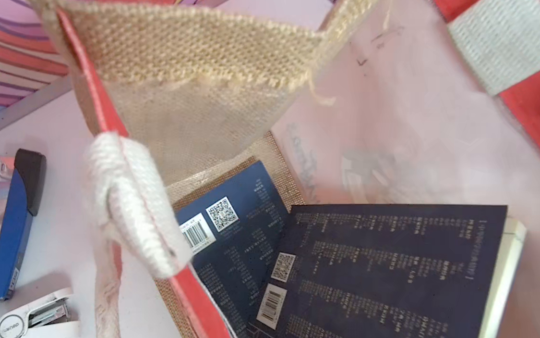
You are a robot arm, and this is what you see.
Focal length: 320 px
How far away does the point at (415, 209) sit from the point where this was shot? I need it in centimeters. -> 23.4 centimeters
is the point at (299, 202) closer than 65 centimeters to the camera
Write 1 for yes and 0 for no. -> 1
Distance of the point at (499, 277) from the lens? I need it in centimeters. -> 18.0 centimeters
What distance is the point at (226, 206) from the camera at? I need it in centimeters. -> 34.9 centimeters
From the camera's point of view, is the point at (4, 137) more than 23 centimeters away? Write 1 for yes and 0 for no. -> 1
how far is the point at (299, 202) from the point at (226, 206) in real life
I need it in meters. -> 0.080 meters
